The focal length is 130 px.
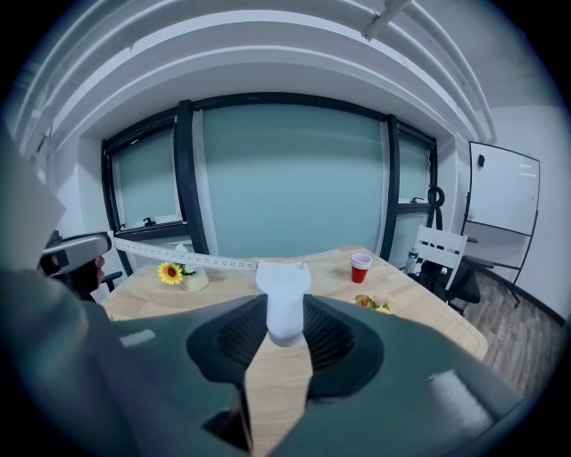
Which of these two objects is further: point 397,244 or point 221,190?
point 397,244

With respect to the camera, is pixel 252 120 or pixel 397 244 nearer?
pixel 252 120

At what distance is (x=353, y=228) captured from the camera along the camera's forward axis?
1.127 m

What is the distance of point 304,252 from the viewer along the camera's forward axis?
1113 millimetres

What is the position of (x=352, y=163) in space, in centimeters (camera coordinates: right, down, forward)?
(55.4, -53.0, 95.9)

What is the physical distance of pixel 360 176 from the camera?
39.34 inches

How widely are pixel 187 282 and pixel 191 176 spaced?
68.6 centimetres

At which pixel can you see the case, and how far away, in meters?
(284,294), 0.111 meters

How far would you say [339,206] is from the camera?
1.046 metres

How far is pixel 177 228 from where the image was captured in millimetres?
819

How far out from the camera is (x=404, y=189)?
1.090 m

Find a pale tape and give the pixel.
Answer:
[177, 258]

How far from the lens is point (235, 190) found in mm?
891

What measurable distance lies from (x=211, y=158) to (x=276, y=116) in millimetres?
543

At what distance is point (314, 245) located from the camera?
3.639 ft

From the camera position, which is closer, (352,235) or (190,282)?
(190,282)

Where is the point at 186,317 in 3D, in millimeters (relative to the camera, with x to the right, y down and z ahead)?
(-52, 47, 53)

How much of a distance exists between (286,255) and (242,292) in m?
0.664
